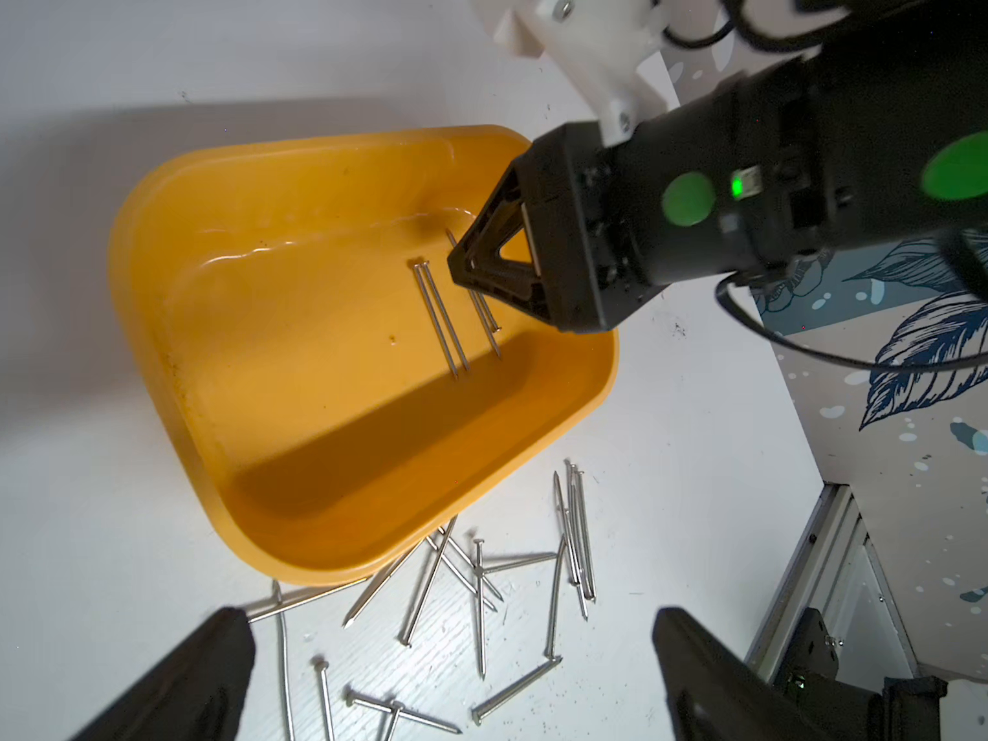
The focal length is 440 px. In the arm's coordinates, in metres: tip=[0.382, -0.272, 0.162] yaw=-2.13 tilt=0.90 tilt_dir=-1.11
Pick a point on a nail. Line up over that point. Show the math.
Nail: at (538, 672)
Spot straight below the gripper: (338, 577)
Error right in the image ≈ 0.159 m
Error up in the image ≈ -0.074 m
Image right, in the arm's axes = (cos(yaw), sin(yaw)) = (cos(-2.13), sin(-2.13)) = (-0.531, -0.848)
Image up, in the arm's axes = (-sin(yaw), cos(yaw)) = (0.848, -0.531)
Move = error right * image right + error up * image up = 0.159 * (-0.531, -0.848) + (-0.074) * (0.848, -0.531) = (-0.147, -0.096) m
Target = tip + move = (0.382, -0.272) + (-0.147, -0.096) = (0.235, -0.368) m
Distance to move = sqrt((-0.147)^2 + (-0.096)^2) = 0.176 m
Lined up before the move (within 0.02 m)? 0.176 >= 0.02, so no
